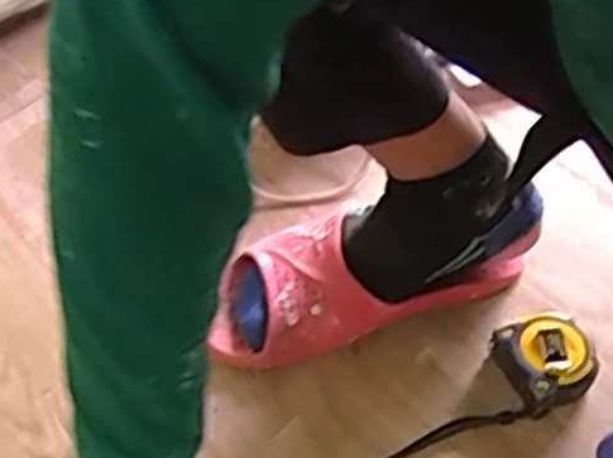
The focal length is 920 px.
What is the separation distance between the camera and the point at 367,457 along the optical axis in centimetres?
67.0

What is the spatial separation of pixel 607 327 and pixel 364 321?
7.62 inches

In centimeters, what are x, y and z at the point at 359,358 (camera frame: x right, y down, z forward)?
(4.2, 10.2, 72.5)

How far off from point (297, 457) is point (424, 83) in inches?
11.15

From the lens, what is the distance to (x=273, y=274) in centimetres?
73.1

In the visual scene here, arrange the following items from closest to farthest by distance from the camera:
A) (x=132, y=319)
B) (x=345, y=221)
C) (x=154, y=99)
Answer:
(x=154, y=99)
(x=132, y=319)
(x=345, y=221)

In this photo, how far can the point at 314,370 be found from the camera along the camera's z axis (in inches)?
28.27

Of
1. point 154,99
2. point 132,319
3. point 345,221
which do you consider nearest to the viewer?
point 154,99

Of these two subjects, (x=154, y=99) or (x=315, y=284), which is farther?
(x=315, y=284)

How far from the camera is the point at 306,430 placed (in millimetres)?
689

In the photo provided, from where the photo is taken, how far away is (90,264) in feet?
1.37

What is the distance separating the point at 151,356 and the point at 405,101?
26.2 centimetres

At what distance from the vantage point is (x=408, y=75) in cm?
60.8

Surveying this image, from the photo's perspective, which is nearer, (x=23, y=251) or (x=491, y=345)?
(x=491, y=345)

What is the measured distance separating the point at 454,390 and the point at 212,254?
1.033 ft

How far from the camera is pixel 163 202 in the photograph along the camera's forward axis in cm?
41.8

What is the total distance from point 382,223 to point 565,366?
0.560 feet

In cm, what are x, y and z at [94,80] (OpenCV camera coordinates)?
(-8.6, -6.1, 37.7)

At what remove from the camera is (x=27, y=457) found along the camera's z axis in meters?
0.69

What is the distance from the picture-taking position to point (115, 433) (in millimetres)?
455

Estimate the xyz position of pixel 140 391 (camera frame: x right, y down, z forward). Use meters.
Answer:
(-0.081, 0.080, 0.457)

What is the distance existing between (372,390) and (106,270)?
0.33 meters
